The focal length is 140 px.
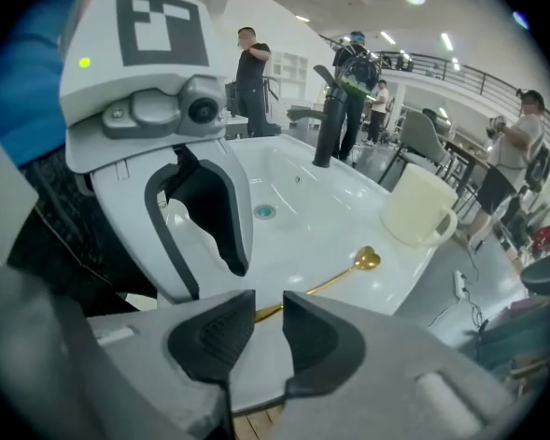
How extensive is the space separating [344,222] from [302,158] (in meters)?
0.234

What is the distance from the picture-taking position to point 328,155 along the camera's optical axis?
314mm

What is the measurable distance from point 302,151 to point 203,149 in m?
0.377

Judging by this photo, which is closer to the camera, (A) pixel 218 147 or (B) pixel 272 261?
(A) pixel 218 147

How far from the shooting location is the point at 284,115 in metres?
2.821

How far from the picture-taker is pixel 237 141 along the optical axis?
0.486 meters

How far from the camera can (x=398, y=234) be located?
6.90 inches

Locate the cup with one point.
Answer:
(417, 205)

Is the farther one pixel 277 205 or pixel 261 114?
pixel 261 114

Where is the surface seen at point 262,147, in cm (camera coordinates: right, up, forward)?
(-4.1, 25.4, 45.6)

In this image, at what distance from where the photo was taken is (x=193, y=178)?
0.363 feet

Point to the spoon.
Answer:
(330, 281)

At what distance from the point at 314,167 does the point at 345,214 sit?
0.510ft

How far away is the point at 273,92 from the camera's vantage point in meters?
1.902

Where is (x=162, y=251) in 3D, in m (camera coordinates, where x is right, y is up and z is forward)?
(-0.079, -0.022, 0.081)

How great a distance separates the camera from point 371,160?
2020mm

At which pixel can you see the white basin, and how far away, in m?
[298, 213], 0.342 m

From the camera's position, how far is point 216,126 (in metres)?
0.102

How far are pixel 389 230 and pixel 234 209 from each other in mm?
231

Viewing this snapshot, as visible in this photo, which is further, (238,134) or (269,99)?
(269,99)
